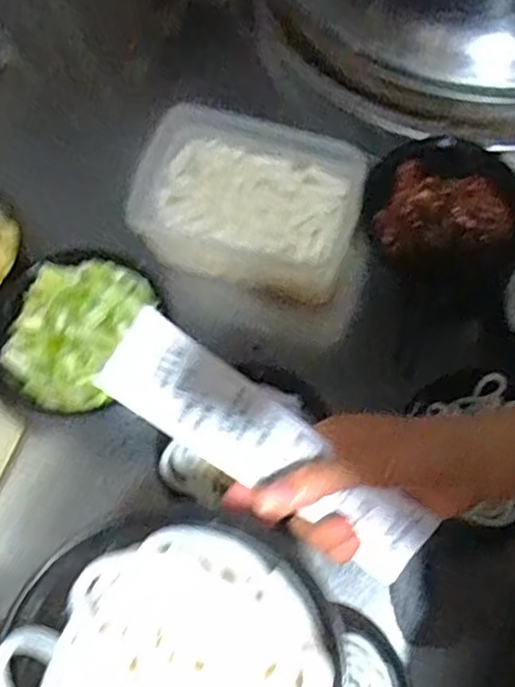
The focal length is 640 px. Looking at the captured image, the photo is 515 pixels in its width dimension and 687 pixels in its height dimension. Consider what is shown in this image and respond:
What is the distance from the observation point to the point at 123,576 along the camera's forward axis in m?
0.324

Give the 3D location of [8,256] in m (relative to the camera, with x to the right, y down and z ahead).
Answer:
(-0.243, -0.072, 0.750)

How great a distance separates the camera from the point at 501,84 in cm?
73.0

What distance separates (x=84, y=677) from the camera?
12.05 inches

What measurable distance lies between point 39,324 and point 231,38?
0.563 meters

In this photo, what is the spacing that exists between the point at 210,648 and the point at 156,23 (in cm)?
86.2

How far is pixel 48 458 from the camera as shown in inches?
28.17

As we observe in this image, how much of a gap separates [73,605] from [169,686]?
2.46 inches

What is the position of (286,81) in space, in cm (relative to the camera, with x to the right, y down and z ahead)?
(5.1, -33.0, 97.0)

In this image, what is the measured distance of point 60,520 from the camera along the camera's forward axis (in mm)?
715

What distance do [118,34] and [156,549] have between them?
0.801m

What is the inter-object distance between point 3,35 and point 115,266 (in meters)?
0.395

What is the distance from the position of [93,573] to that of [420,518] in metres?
0.182

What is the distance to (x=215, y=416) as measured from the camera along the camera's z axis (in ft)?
1.272

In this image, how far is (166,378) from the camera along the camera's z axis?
15.33 inches

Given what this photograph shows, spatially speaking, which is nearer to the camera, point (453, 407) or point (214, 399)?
point (214, 399)

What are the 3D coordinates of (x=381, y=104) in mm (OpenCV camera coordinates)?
(160, -279, 859)

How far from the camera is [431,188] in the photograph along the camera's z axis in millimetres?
687

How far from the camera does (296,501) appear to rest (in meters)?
0.311
